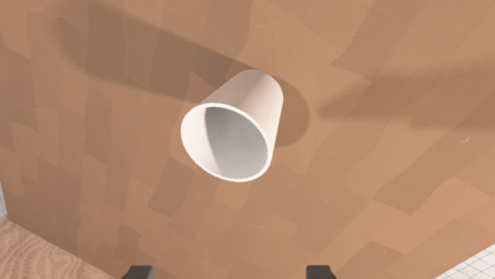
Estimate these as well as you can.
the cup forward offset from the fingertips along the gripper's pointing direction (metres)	0.205
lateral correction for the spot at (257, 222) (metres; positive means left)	-0.018
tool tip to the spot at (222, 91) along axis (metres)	0.159
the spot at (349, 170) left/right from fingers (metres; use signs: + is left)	-0.111
